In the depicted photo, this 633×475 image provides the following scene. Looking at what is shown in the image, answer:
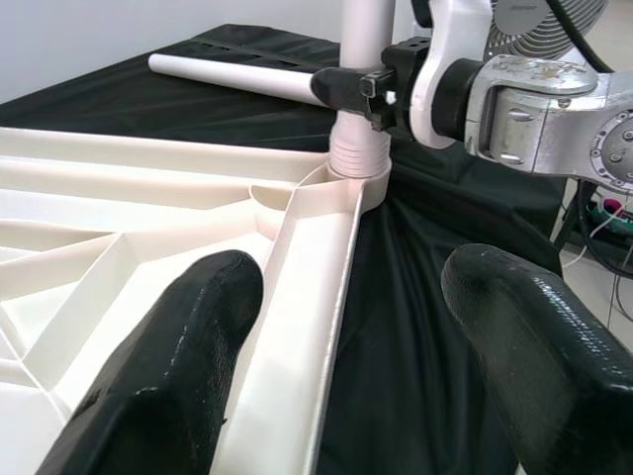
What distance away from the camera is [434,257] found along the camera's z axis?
0.283m

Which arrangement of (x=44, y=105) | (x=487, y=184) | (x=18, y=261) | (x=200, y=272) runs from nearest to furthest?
(x=200, y=272)
(x=18, y=261)
(x=487, y=184)
(x=44, y=105)

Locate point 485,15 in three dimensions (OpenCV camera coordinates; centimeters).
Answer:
(8.6, -11.6, 20.9)

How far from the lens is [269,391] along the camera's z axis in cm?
19.6

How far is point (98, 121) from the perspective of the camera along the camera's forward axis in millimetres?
440

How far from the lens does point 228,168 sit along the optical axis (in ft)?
1.044

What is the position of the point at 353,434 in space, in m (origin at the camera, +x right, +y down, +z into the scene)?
(0.017, 0.102, 0.206)

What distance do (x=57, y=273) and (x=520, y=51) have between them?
471mm

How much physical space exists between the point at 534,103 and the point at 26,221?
1.102 feet

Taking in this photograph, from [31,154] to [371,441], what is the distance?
14.33 inches

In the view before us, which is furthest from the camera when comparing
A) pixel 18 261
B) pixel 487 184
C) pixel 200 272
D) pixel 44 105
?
pixel 44 105

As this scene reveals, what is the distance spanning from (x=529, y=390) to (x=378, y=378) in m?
0.169

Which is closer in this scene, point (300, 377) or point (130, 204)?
point (300, 377)

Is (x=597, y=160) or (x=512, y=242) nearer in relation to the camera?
(x=597, y=160)

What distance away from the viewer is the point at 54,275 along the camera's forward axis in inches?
9.82

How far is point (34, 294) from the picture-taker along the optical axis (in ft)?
0.815

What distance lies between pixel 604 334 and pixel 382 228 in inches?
10.01

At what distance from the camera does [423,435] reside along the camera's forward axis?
205 mm

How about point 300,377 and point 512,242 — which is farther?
point 512,242

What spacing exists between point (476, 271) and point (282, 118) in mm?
372

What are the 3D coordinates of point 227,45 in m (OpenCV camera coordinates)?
(-0.145, -0.301, 0.630)

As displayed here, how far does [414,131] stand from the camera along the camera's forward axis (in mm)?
226

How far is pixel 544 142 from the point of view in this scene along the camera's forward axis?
19.1 cm
